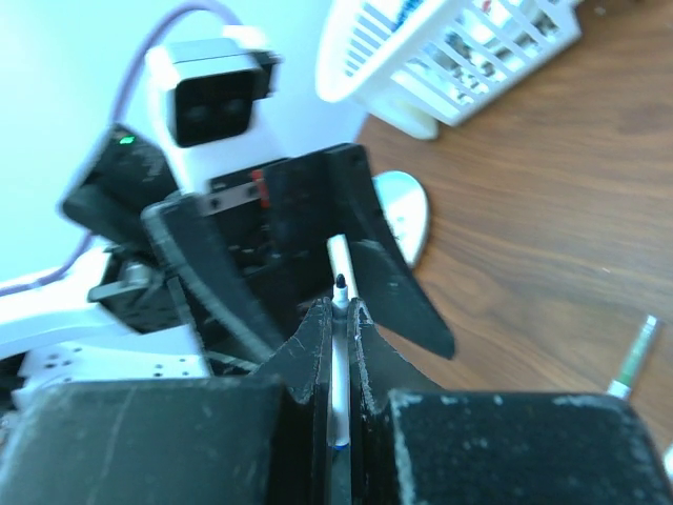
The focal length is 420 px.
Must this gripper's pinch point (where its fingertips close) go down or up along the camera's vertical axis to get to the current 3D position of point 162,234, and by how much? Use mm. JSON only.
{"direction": "up", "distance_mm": 28}

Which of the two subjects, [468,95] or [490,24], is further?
[468,95]

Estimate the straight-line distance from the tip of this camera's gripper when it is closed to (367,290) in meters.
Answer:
0.086

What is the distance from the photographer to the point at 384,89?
47.4 cm

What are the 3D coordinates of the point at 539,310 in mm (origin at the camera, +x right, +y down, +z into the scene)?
(174, 46, 367)

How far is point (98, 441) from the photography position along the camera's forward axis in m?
0.031

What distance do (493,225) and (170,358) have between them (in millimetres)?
393

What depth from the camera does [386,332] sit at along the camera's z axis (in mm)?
517

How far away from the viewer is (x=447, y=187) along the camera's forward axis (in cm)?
52.1

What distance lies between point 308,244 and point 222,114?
3.14 inches

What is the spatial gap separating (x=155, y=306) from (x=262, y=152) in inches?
6.15

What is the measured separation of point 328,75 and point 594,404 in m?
0.585

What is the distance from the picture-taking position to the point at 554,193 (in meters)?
0.396

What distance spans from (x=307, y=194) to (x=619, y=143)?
0.304 meters

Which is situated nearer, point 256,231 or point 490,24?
point 256,231

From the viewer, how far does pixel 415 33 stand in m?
0.405

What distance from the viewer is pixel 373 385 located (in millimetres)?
77

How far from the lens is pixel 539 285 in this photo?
375mm

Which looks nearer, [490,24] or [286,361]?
[286,361]

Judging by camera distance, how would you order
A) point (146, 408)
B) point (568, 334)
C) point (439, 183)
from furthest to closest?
1. point (439, 183)
2. point (568, 334)
3. point (146, 408)

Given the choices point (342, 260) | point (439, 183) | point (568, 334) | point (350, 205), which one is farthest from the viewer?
point (439, 183)

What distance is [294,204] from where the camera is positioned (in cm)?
22.0

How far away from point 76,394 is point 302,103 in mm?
752

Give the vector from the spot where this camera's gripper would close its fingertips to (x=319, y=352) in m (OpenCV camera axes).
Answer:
(-0.005, 0.004, -0.053)

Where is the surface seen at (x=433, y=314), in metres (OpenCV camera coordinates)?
(0.042, 0.026, 0.198)

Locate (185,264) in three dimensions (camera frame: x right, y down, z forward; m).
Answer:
(-0.067, 0.002, 0.174)

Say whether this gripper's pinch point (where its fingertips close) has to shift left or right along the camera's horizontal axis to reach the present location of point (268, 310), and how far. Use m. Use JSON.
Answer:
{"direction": "left", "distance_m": 0.039}
